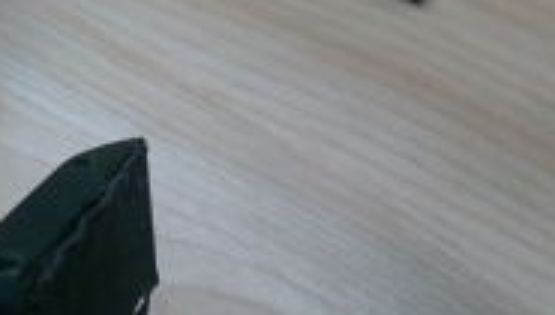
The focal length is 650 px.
the surface at (x=307, y=43) depth estimate = 16.8 cm.
the surface at (x=445, y=175) distance from viewpoint = 15.0 cm.
the surface at (x=511, y=256) z-depth = 14.1 cm.
